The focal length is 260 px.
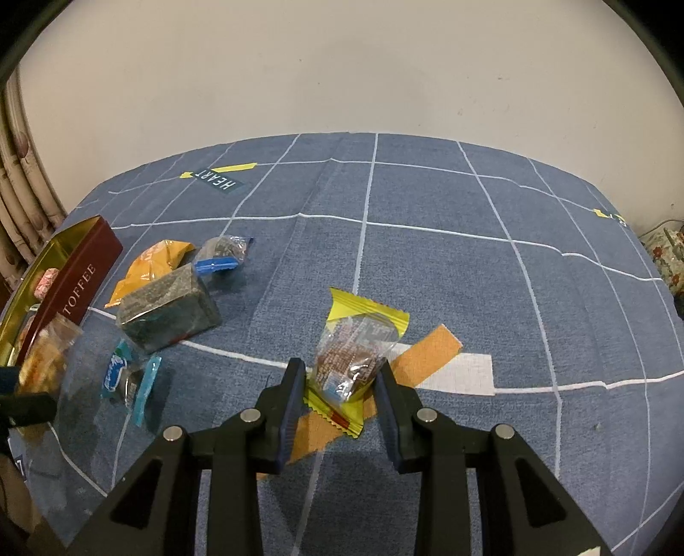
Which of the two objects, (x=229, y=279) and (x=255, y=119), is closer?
(x=229, y=279)

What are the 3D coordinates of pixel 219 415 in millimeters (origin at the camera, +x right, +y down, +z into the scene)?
(-61, 62, 116)

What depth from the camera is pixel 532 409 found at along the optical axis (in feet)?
0.33

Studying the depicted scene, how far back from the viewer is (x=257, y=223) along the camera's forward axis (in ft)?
0.71

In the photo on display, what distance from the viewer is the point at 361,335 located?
0.11 metres

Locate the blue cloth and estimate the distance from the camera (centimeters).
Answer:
(427, 255), 17.7 centimeters

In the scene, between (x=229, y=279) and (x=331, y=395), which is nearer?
(x=331, y=395)

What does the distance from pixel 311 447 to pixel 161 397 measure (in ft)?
0.31

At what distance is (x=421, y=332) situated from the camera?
0.14 m

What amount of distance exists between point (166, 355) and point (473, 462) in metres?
0.17

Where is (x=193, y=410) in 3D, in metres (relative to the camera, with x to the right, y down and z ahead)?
(-0.078, 0.062, 0.117)

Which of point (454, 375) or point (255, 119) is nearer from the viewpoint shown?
point (454, 375)

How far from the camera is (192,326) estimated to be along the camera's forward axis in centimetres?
14.3

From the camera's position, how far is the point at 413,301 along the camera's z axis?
0.15 m

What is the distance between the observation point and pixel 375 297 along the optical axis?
0.516 feet

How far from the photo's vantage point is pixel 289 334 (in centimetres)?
14.5

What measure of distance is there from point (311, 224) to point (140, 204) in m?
0.30

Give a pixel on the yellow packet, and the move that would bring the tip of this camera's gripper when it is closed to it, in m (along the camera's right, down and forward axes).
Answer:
(357,342), offset (0.007, -0.017, -0.022)

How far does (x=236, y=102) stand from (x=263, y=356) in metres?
0.44
